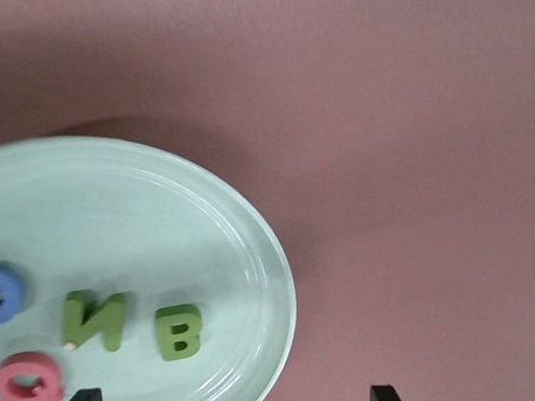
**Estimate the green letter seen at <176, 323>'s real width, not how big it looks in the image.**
That'd be about 0.9 inches.

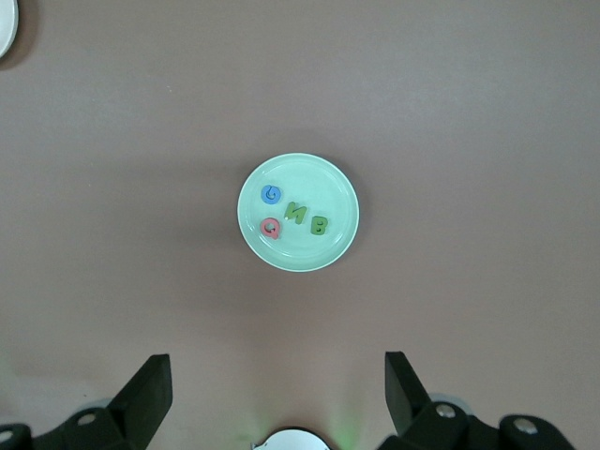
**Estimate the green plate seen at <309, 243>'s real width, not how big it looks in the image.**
That'd be about 7.8 inches.

